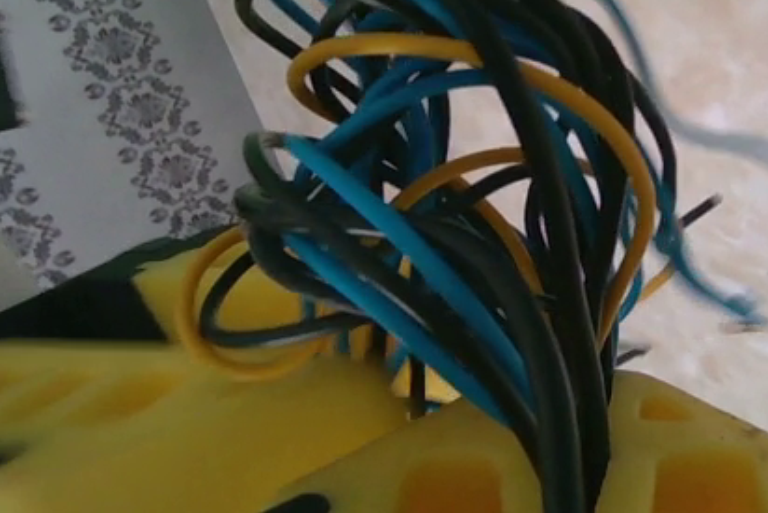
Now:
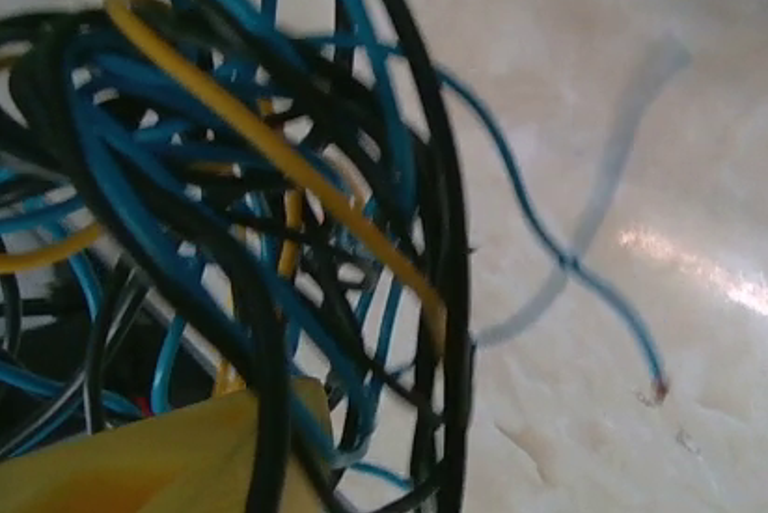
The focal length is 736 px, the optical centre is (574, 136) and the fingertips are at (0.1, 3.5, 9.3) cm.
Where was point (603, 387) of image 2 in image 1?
out of view
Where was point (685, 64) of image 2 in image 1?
out of view
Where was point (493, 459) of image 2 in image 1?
out of view
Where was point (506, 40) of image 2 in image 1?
[663, 45]
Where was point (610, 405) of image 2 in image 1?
out of view
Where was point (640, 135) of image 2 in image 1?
out of view
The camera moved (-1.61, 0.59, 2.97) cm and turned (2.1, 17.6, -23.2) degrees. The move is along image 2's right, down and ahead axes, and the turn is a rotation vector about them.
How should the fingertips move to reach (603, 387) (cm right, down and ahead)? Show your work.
In image 1: out of view, so can't triangulate
Depth ≈ 21.2 cm
Right of the camera = (x - centre x) * depth / focal length = (603 - 574) * 21.2 / 736 = 0.8 cm
Down from the camera = (y - centre y) * depth / focal length = (387 - 136) * 21.2 / 736 = 7.2 cm
From the fingertips = (right, down, depth) - fingertips = (0.8, 7.2, 21.2) - (0.1, 3.5, 9.3) = (0.7, 3.7, 11.9) cm
Would closing now pinch that exact spot? no
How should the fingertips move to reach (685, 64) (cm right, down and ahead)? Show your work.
In image 1: out of view, so can't triangulate
Depth ≈ 18.3 cm
Right of the camera = (x - centre x) * depth / focal length = (685 - 574) * 18.3 / 736 = 2.8 cm
Down from the camera = (y - centre y) * depth / focal length = (64 - 136) * 18.3 / 736 = -1.8 cm
From the fingertips = (right, down, depth) - fingertips = (2.8, -1.8, 18.3) - (0.1, 3.5, 9.3) = (2.7, -5.3, 9.0) cm
Would closing now pinch that exact spot? no
